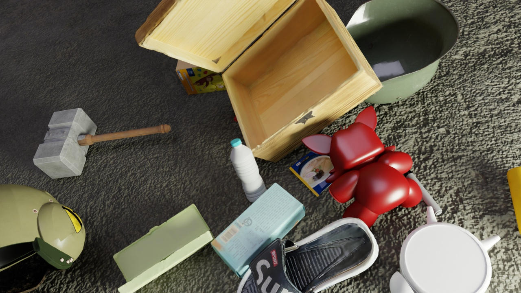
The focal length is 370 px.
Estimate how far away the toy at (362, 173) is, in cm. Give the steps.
Edges: (362, 110), (414, 206)
Physical size ≈ 19.9 cm
Apparent size = sqrt((414 - 362)^2 + (206 - 110)^2) = 109 px
Depth = focal length * physical size / apparent size = 370 * 19.9 / 109 = 67.6 cm
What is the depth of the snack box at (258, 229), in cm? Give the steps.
Edges: (224, 262), (293, 196)
Physical size ≈ 17.9 cm
Apparent size = sqrt((293 - 224)^2 + (262 - 196)^2) = 95 px
Depth = focal length * physical size / apparent size = 370 * 17.9 / 95 = 69.7 cm
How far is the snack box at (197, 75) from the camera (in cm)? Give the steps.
Edges: (176, 73), (225, 88)
Physical size ≈ 13.3 cm
Apparent size = sqrt((225 - 176)^2 + (88 - 73)^2) = 51 px
Depth = focal length * physical size / apparent size = 370 * 13.3 / 51 = 96.5 cm
